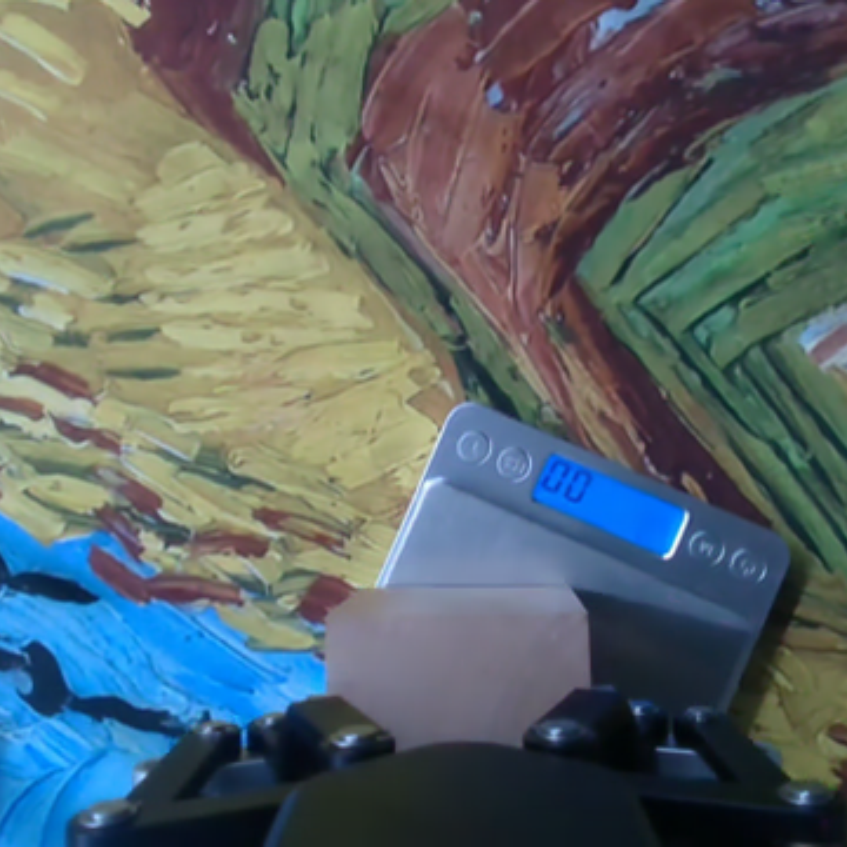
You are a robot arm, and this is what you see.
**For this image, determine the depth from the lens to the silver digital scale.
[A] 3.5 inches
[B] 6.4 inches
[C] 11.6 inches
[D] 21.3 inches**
C

